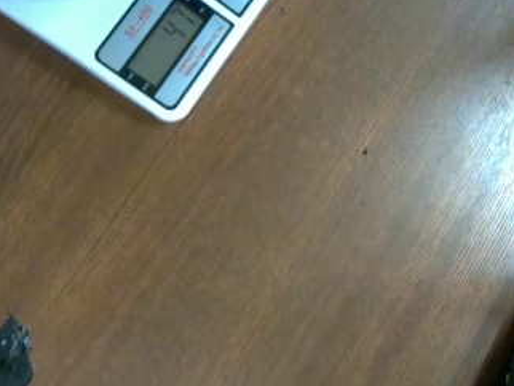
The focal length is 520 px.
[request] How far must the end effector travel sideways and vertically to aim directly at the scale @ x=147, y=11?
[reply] 3.1 inches to the left, 1.0 inches up
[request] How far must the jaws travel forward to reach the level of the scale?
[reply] about 9.9 inches
